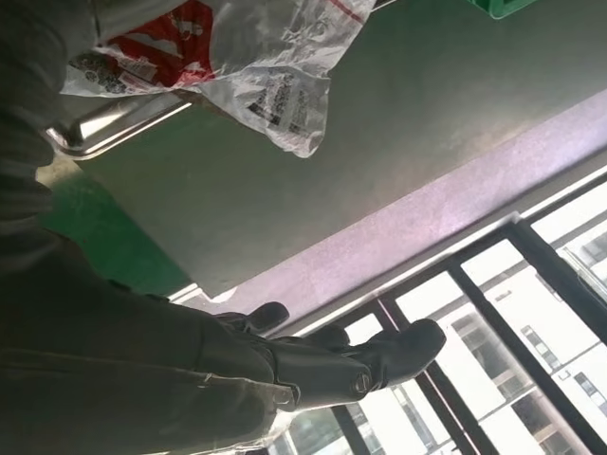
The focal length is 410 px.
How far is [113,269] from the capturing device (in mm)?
680

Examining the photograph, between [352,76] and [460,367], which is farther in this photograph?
[460,367]

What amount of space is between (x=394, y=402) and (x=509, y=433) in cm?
67.5

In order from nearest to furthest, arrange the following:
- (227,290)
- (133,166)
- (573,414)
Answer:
(133,166)
(227,290)
(573,414)

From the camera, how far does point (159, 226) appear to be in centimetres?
58.4

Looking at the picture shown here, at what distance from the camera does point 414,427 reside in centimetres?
238.9

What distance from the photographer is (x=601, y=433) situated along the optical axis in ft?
6.756

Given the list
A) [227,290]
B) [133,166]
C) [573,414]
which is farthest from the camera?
[573,414]

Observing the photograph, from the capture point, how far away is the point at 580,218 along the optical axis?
260.5 centimetres

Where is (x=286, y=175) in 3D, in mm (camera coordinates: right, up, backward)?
(-24, 78, -625)

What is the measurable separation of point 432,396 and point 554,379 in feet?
2.316

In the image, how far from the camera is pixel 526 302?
2523 millimetres

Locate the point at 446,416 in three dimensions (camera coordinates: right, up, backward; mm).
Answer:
(850, -1128, -2355)

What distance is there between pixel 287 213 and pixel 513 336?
232.1 centimetres

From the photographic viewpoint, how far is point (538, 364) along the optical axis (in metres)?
2.323

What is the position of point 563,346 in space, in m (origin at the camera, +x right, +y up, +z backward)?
(1.570, -0.719, -2.336)

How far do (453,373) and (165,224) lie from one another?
2384mm

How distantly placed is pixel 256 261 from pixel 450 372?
7.108ft

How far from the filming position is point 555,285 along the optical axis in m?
2.491

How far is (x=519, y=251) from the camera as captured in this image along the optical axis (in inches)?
105.61

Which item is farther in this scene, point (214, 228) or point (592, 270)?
point (592, 270)

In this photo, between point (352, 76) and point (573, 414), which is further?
point (573, 414)

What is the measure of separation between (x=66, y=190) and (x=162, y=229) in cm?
12.6
